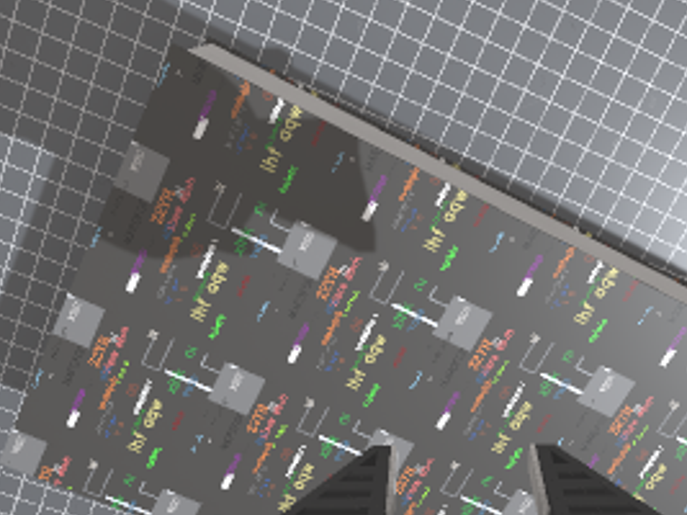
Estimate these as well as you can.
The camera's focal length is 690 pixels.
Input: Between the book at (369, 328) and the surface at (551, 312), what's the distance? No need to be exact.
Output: About 0.06 m
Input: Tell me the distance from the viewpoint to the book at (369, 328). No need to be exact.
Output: About 0.21 m
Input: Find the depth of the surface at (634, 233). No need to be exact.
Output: About 0.23 m
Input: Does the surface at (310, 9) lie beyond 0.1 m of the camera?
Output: Yes
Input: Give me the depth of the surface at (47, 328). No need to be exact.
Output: About 0.26 m
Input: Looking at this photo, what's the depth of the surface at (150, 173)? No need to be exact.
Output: About 0.20 m
